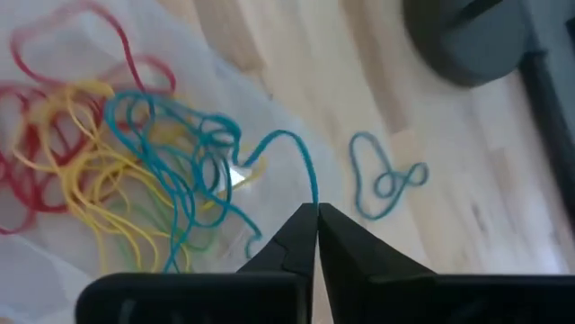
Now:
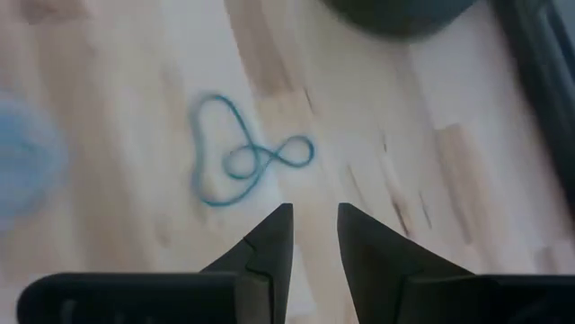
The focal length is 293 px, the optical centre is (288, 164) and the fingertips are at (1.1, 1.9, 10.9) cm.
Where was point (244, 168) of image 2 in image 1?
[387, 189]
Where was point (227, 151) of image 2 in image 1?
[376, 177]
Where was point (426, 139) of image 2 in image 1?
[485, 159]
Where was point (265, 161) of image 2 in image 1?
[400, 183]
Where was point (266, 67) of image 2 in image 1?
[390, 110]
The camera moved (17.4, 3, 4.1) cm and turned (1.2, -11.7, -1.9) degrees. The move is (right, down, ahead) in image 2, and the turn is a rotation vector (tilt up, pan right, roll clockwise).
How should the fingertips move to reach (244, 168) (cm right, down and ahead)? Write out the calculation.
Same point in image 1: (387, 189)
Lens distortion: small
With the camera's turn undone = (387, 189) rotated by (-1.2, 11.7, 1.9) degrees = (459, 203)
Shift in x = 459 − 244 = 215 px
Pixels from centre = 459 − 288 = 171 px
Depth = (focal length × move right − pixels from centre × move ahead) / shift = (293 × 17.4 − 171 × 4.1) / 215 = (5098.2 − 701.1) / 215 = 4397.1 / 215 = 20.5 cm
Right of the camera = (x − centre x) × depth / focal length = (244 − 288) × 20.5 / 293 = -3.1 cm
Down from the camera = (y − centre y) × depth / focal length = (168 − 164) × 20.5 / 293 = 0.3 cm
Offset = (right, down, depth) − fingertips = (-3.1, 0.3, 20.5) − (1.1, 1.9, 10.9) = (-4.2, -1.6, 9.6) cm
Between the fingers? no
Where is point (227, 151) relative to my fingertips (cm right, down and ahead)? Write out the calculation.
Same point in image 1: (376, 177)
Lens distortion: small
With the camera's turn undone = (376, 177) rotated by (-1.2, 11.7, 1.9) degrees = (446, 189)
Shift in x = 446 − 227 = 219 px
Pixels from centre = 446 − 288 = 158 px
Depth = (focal length × move right − pixels from centre × move ahead) / shift = (293 × 17.4 − 158 × 4.1) / 219 = (5098.2 − 647.8) / 219 = 4450.4 / 219 = 20.3 cm
Right of the camera = (x − centre x) × depth / focal length = (227 − 288) × 20.3 / 293 = -4.2 cm
Down from the camera = (y − centre y) × depth / focal length = (151 − 164) × 20.3 / 293 = -0.9 cm
Offset = (right, down, depth) − fingertips = (-4.2, -0.9, 20.3) − (1.1, 1.9, 10.9) = (-5.3, -2.8, 9.4) cm
Between the fingers? no
